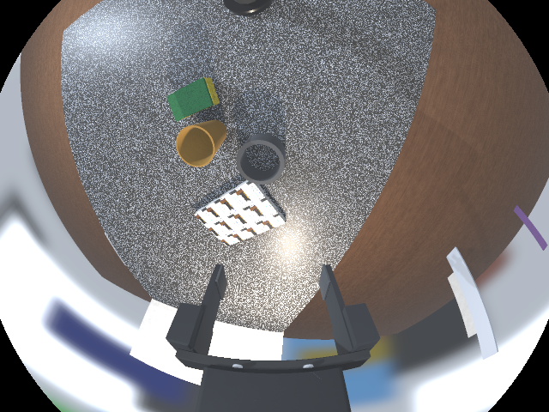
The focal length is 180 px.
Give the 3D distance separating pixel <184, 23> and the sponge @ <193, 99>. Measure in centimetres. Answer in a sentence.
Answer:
The distance is about 18.1 cm.
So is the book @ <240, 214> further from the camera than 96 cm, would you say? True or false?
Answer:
False.
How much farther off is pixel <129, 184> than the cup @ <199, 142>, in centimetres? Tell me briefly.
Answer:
Roughly 12.5 cm farther from the camera.
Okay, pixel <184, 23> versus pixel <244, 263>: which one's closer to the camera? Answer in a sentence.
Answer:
Pixel <184, 23> sits closer.
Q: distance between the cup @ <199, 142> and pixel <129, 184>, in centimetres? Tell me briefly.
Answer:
Best guess: 34.1 cm.
